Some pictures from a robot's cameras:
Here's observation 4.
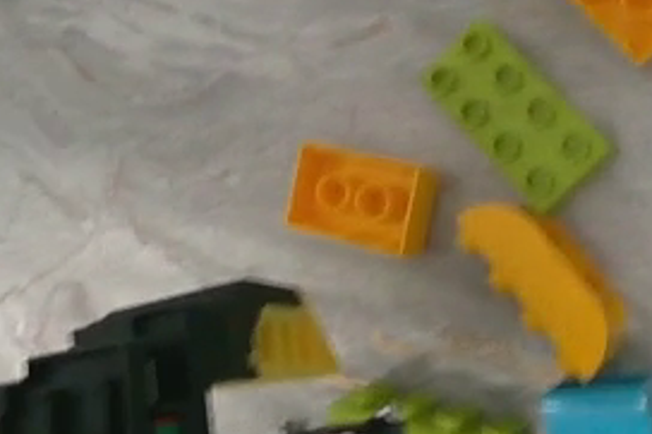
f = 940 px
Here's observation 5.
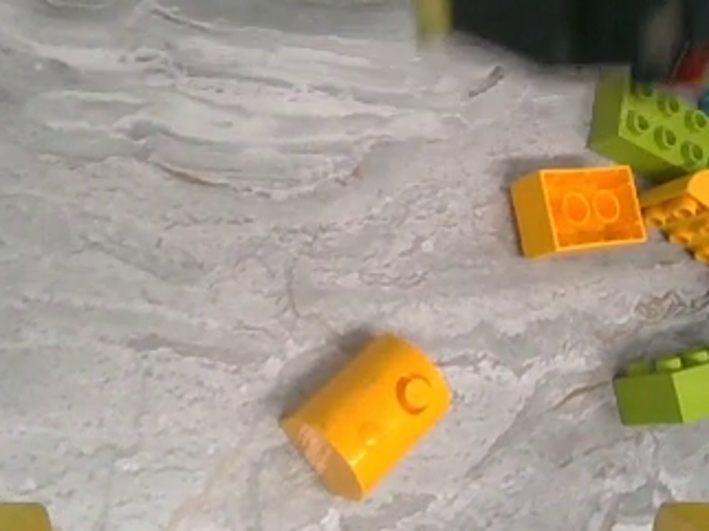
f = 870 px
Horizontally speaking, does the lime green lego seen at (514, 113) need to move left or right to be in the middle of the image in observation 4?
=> left
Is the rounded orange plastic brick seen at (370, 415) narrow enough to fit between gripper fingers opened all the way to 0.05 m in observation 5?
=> yes
